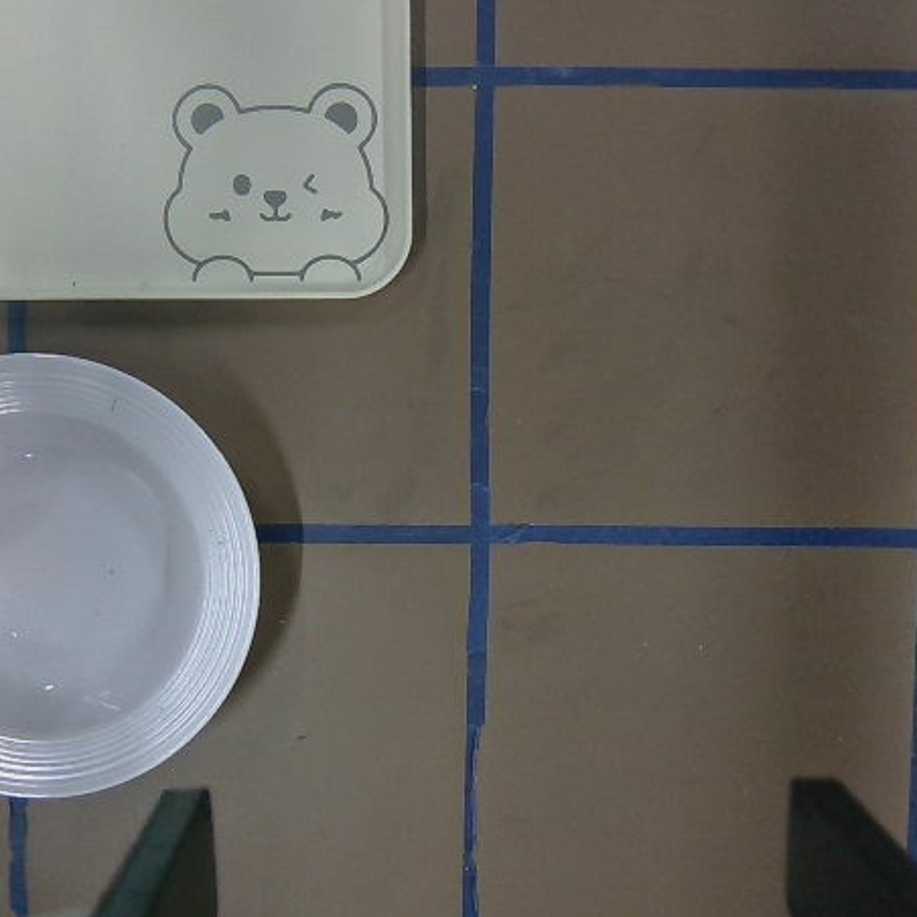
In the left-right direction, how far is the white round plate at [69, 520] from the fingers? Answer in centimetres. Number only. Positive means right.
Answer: -20.0
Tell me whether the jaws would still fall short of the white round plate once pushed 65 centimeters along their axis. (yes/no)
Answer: No
